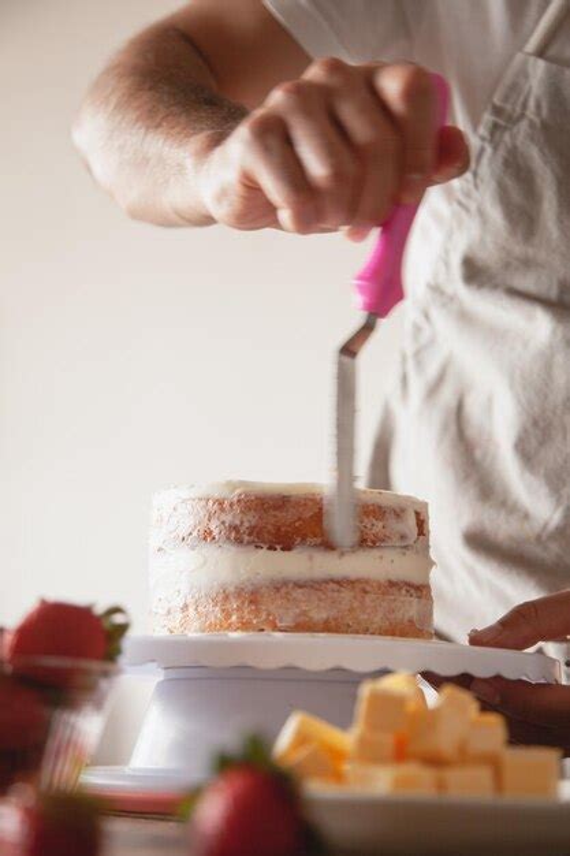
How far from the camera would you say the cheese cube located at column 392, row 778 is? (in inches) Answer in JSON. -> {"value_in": 33.6}
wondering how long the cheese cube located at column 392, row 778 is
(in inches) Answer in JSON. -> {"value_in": 1.4}
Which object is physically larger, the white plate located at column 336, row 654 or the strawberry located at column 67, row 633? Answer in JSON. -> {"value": "white plate"}
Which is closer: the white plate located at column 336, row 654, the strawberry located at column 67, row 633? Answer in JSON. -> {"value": "strawberry"}
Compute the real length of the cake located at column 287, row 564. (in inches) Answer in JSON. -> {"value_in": 6.2}
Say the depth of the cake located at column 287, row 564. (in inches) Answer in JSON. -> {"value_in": 49.3}
